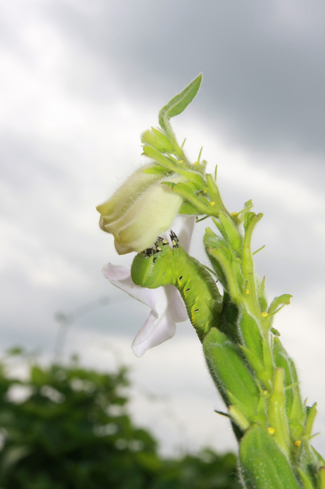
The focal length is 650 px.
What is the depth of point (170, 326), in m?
0.18
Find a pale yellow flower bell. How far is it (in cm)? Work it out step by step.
Location: (140, 211)
Edges: (114, 244), (175, 174)
Size in the image = √((175 − 114)² + (244 − 174)²) = 93 px
Actual size ≈ 2.2 cm
Depth = focal length × actual size ÷ size in the image = 650 × 2.2 ÷ 93 = 15.4 cm
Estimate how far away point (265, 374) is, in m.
0.14
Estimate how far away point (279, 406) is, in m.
0.14
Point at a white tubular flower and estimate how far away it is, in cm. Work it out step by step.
Location: (155, 296)
Edges: (140, 355), (179, 214)
Size in the image = √((179 − 140)² + (355 − 214)²) = 146 px
Actual size ≈ 4.0 cm
Depth = focal length × actual size ÷ size in the image = 650 × 4.0 ÷ 146 = 17.8 cm
